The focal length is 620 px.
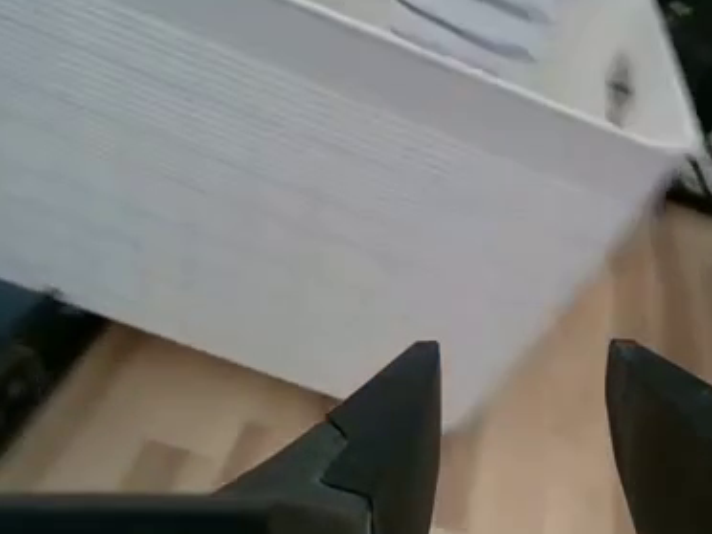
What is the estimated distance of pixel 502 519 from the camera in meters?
0.340

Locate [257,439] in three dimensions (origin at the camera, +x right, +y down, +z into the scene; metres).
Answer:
(-0.052, 0.095, 0.356)

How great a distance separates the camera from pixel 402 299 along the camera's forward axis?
28.4cm

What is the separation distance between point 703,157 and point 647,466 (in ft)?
2.160

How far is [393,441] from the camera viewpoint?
0.227ft

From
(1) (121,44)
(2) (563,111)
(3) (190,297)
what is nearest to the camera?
(2) (563,111)

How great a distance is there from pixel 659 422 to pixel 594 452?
342 mm

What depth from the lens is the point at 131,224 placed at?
0.305 metres

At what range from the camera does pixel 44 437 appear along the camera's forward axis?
1.118ft

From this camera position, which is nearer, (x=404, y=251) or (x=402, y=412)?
(x=402, y=412)

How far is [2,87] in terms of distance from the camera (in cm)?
27.0

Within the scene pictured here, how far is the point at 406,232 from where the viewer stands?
256 millimetres

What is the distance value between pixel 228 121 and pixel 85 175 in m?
0.084

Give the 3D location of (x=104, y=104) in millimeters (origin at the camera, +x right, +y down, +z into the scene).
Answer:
(-96, -63, 260)

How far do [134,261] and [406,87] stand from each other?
175 mm

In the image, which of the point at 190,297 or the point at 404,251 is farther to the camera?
the point at 190,297

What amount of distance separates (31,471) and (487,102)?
279 mm

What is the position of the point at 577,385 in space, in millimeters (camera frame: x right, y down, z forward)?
(155, 83, 415)

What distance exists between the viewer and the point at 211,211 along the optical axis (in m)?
0.282

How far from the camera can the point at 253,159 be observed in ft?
0.837

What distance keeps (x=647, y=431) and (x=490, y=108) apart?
151 millimetres

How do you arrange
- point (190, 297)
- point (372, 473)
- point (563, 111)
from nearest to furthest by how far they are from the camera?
point (372, 473)
point (563, 111)
point (190, 297)

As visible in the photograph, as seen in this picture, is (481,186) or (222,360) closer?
(481,186)
